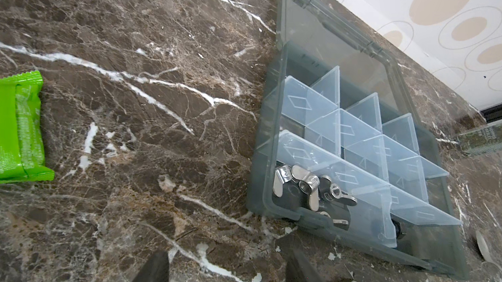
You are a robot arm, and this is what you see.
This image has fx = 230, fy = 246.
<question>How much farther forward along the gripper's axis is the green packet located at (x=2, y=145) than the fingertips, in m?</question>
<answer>Around 0.070 metres to go.</answer>
